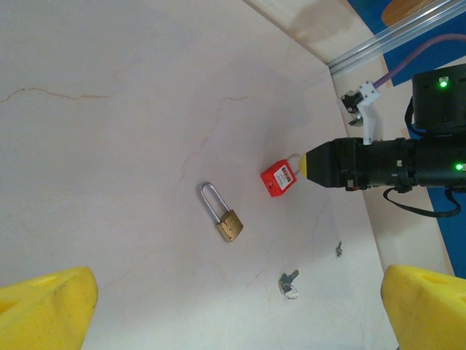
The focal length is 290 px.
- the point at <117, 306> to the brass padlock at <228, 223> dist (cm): 14
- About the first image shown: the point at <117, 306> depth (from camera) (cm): 23
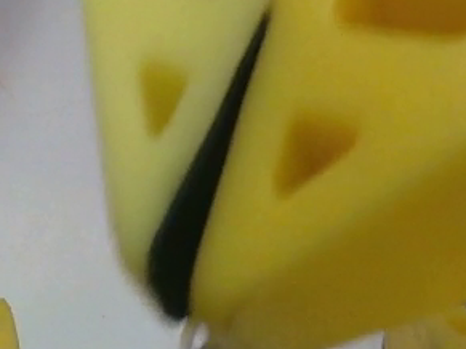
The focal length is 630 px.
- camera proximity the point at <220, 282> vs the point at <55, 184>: point at <220, 282>
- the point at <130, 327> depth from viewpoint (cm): 27
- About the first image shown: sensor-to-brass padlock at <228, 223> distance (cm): 33
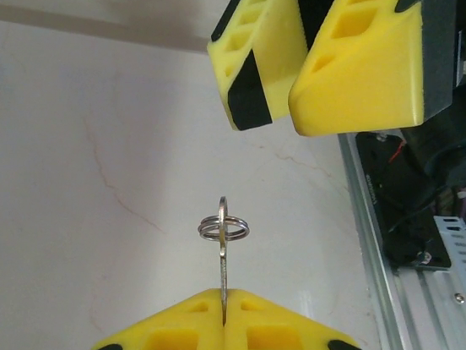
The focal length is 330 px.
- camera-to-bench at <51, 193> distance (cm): 34
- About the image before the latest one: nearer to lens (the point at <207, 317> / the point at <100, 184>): point at <207, 317>
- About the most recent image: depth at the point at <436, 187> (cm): 34
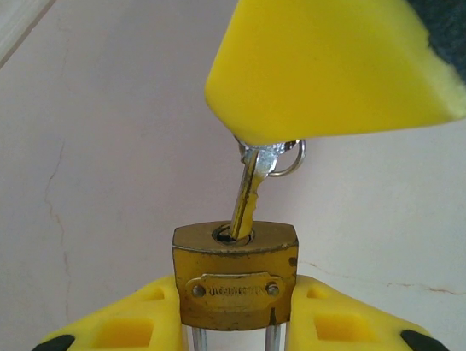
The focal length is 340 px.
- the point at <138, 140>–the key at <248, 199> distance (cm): 27
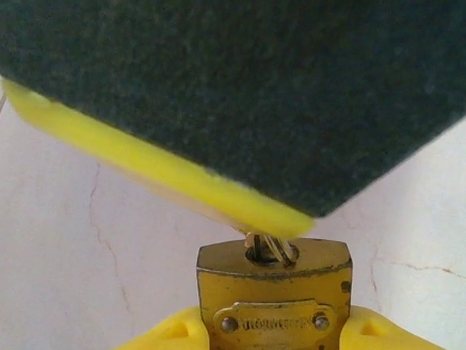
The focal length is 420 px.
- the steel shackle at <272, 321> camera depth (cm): 8
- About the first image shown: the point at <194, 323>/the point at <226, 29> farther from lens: point at <226, 29>
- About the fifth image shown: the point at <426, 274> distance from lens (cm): 19
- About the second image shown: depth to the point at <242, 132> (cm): 5
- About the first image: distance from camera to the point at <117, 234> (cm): 24
